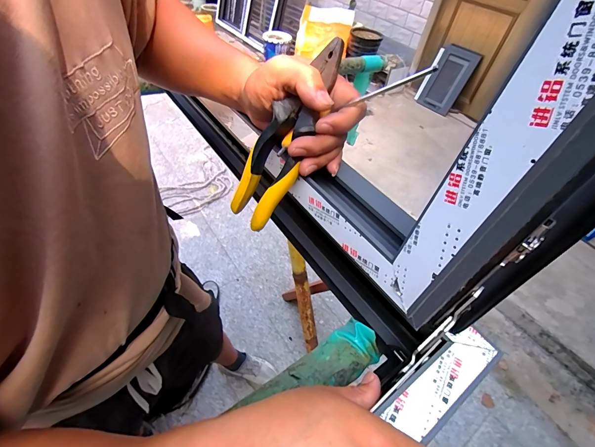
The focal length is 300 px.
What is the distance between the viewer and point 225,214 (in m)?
2.020

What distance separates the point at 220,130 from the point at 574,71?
0.498 metres

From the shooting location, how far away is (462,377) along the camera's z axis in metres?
0.265

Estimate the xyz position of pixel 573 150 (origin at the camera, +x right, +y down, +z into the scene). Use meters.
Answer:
(0.129, -0.034, 0.139)

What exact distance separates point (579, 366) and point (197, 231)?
7.181ft

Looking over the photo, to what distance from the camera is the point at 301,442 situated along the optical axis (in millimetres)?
178

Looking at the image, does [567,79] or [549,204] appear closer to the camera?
[567,79]

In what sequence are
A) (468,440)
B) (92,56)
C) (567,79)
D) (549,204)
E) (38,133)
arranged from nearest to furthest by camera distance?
(567,79) < (549,204) < (38,133) < (92,56) < (468,440)

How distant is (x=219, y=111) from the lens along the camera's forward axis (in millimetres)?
422

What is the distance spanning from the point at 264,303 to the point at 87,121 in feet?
4.802

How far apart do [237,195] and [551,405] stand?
192.3cm

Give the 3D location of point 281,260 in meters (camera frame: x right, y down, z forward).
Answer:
(-0.096, 0.224, 1.795)

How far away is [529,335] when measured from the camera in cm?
163.5

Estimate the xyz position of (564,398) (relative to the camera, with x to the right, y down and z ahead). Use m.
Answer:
(1.297, 0.850, 1.454)

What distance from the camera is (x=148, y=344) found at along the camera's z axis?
402mm

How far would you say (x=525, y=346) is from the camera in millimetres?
1618

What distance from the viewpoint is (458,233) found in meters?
0.190

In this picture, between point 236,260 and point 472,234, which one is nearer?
point 472,234

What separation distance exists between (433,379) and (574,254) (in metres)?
2.268

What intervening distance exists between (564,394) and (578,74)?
2.037 metres

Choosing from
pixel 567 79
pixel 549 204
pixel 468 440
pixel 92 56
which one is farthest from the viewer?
pixel 468 440

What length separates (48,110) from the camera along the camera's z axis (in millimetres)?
194

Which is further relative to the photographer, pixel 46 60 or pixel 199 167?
pixel 199 167
